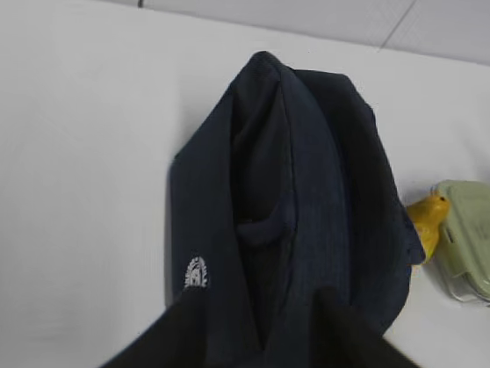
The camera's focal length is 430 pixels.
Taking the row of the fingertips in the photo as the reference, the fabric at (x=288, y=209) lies above it.
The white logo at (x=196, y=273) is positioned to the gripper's left.
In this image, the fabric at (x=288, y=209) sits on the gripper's right.
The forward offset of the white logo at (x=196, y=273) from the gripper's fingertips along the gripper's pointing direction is 0.20 m.
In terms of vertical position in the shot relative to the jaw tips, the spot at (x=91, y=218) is further up.
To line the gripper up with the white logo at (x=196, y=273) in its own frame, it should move 0.05 m to the left and 0.11 m down.
